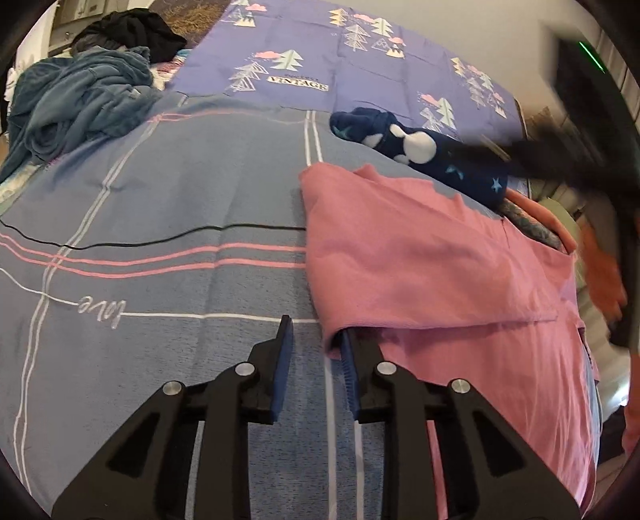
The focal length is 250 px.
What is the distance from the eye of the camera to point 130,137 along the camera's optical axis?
324 millimetres

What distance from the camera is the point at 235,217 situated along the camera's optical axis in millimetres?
187

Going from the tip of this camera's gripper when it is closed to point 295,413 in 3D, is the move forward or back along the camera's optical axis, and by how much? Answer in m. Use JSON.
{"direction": "back", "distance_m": 0.030}

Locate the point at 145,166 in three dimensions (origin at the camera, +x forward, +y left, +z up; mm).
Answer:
(269, 244, 133)

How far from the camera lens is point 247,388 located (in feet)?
0.238

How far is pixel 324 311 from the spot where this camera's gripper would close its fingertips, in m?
0.015

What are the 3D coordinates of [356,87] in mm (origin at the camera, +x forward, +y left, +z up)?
(603, -117, 520)

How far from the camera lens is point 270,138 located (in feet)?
0.953

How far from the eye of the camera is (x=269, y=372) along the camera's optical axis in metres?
0.080

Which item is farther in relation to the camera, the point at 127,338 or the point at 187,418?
the point at 127,338

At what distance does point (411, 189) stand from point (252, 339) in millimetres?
222

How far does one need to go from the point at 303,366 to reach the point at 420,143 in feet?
1.279

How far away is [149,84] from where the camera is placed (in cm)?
40.5

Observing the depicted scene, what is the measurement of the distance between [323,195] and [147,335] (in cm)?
15.6

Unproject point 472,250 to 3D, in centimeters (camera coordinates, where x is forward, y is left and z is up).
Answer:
(17.1, -12.5, 0.7)

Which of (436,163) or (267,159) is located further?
(436,163)

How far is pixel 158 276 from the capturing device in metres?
0.158

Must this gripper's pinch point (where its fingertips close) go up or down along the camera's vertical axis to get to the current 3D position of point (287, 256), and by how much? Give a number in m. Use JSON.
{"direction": "up", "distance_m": 0.037}

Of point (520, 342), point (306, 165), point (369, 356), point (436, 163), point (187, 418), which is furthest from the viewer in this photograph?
point (436, 163)

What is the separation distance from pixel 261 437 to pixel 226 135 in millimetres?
344

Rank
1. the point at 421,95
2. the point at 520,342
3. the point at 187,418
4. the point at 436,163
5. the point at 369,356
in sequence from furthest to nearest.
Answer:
the point at 421,95 > the point at 436,163 > the point at 520,342 > the point at 369,356 > the point at 187,418

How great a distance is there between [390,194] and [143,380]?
22.5 cm

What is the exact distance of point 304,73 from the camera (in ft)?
1.914

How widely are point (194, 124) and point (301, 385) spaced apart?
0.413m

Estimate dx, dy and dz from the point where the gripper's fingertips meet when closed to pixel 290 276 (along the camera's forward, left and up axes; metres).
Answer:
(0.020, 0.016, 0.024)

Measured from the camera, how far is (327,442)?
92 millimetres

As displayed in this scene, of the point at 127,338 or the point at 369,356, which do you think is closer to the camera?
the point at 369,356
